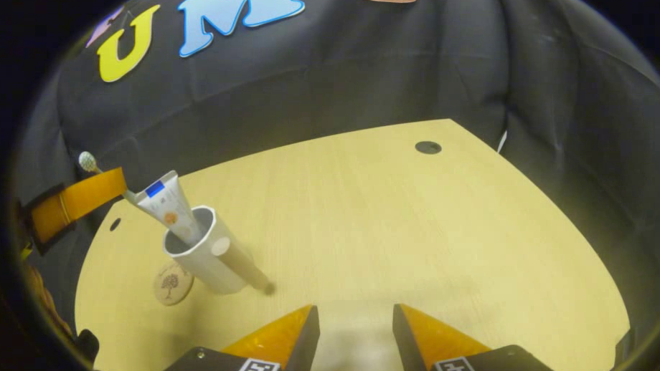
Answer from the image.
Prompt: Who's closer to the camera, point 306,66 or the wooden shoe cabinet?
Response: No wooden shoe cabinet visible

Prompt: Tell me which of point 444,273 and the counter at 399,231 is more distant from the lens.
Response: The counter at 399,231

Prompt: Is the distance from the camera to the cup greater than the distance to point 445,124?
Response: No

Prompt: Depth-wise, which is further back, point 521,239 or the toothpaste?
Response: Point 521,239

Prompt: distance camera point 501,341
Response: Around 0.13 m

